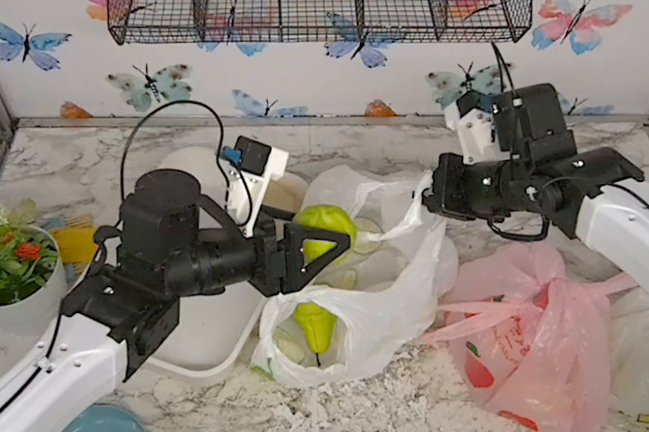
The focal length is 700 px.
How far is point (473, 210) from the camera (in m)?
0.775
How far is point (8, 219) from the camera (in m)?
0.910
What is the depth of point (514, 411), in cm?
84.8
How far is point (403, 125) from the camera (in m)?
1.237
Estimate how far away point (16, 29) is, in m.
1.126
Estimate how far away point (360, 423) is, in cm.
89.5
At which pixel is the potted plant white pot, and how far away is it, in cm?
(8, 268), 85.4 cm
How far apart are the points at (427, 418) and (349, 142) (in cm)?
49.2
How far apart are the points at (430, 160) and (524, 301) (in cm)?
38.5
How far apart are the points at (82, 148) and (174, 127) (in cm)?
16.0
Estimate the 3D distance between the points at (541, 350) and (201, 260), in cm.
42.5
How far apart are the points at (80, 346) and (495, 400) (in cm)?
55.2
